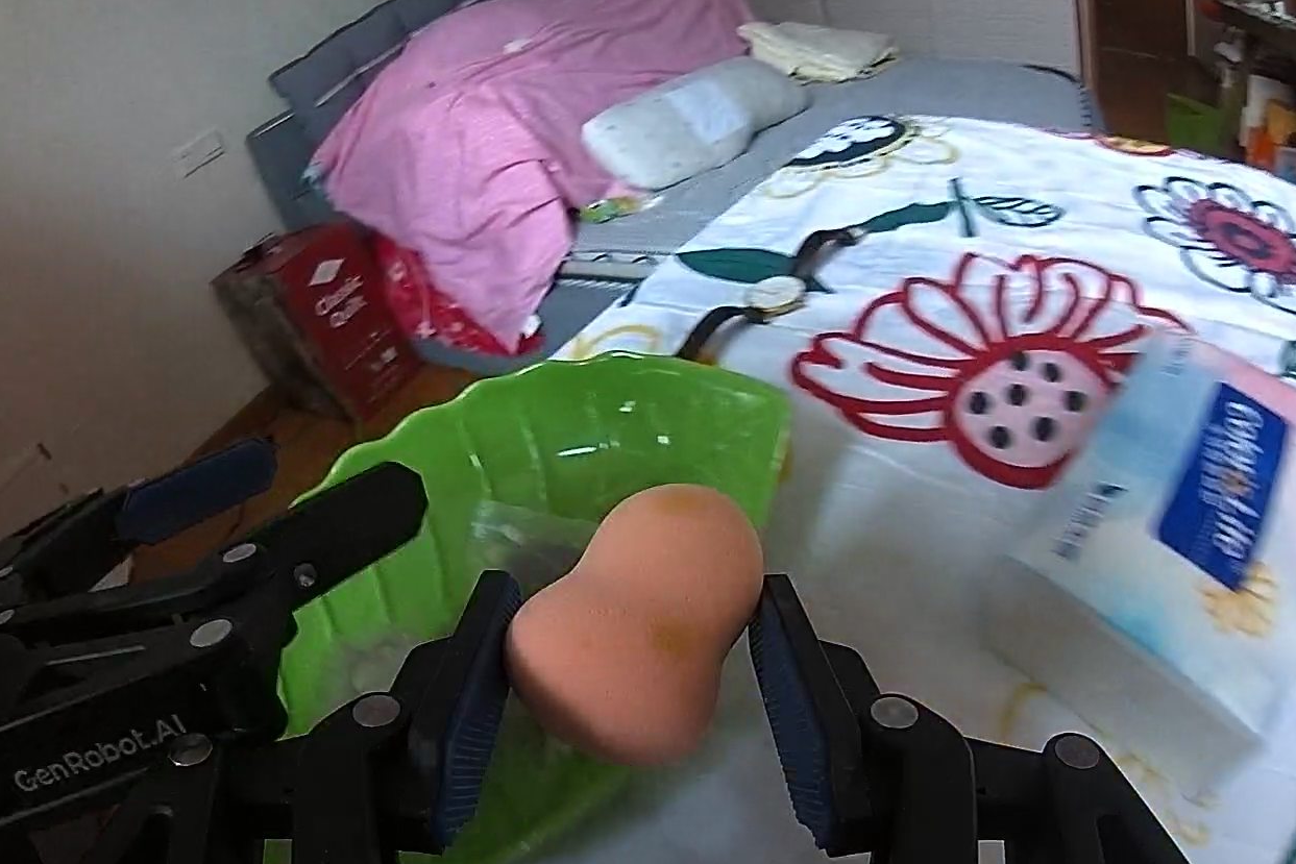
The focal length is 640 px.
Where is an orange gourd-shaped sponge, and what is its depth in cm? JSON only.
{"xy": [615, 653], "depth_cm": 9.2}
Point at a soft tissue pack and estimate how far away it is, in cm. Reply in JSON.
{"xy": [1153, 597], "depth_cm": 10.6}
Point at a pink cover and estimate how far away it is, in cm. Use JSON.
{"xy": [464, 159], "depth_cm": 128.3}
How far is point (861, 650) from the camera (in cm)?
17.5
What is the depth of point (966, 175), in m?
0.371
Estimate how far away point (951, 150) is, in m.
0.406
